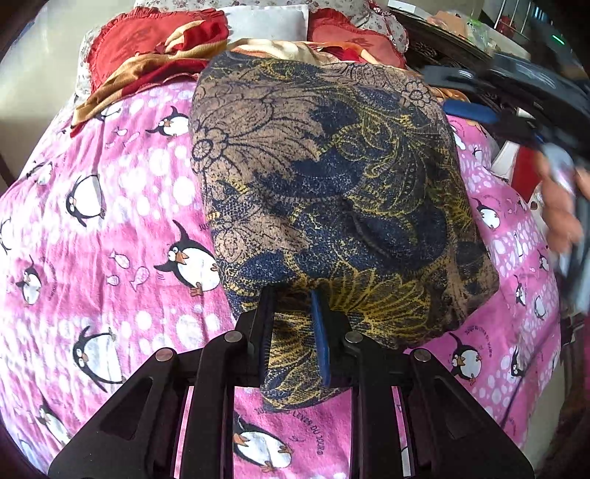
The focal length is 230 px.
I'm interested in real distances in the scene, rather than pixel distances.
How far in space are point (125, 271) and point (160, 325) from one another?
0.176ft

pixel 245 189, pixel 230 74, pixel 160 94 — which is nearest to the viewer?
pixel 245 189

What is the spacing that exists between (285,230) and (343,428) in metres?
0.13

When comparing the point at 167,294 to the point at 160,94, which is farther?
the point at 160,94

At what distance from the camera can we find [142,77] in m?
0.17

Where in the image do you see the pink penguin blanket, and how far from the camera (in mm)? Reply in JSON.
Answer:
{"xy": [110, 220], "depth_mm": 144}

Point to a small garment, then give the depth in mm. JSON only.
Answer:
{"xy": [332, 192], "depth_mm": 121}

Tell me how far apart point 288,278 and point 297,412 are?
89 millimetres

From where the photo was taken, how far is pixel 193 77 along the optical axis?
0.20m

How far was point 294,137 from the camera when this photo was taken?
0.12 m

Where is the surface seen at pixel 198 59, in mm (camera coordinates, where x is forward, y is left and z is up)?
(195, 115, 224)

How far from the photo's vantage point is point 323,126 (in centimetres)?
12.5

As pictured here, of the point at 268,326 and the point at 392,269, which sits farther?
the point at 392,269

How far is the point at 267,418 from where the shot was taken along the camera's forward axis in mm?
110

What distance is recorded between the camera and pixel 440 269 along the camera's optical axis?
0.13m

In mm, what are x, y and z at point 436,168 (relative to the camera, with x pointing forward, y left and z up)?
(135, -105, 53)

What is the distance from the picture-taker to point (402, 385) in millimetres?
60

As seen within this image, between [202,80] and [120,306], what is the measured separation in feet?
0.60

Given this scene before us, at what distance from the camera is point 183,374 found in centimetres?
6.2
